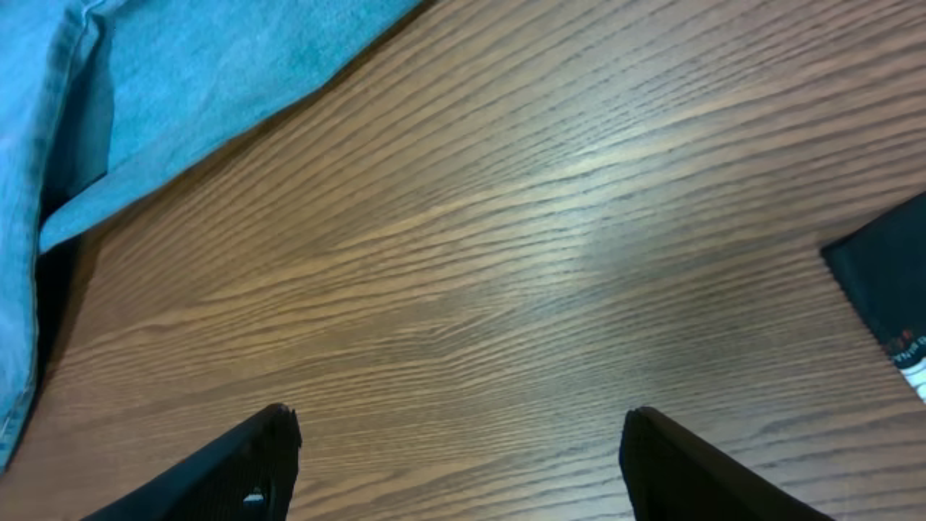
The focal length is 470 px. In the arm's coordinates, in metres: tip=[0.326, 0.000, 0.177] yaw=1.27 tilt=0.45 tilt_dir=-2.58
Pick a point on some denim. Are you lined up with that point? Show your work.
Denim: at (142, 78)
Where the gripper would land: (573, 278)
Error right in the image ≈ -0.344 m
Error up in the image ≈ 0.136 m
Image right, in the arm's axes = (cos(yaw), sin(yaw)) = (cos(1.27), sin(1.27)) = (0.296, 0.955)
Image up, in the arm's axes = (-sin(yaw), cos(yaw)) = (-0.955, 0.296)
Move = error right × image right + error up × image up = -0.344 × (0.296, 0.955) + 0.136 × (-0.955, 0.296) = (-0.232, -0.288) m
Goal = tip + move = (0.326, 0.000) + (-0.232, -0.288) = (0.094, -0.288) m
Distance to move = √((-0.232)² + (-0.288)²) = 0.370 m
Lined up (within 0.02 m)? 0.370 ≥ 0.02, so no
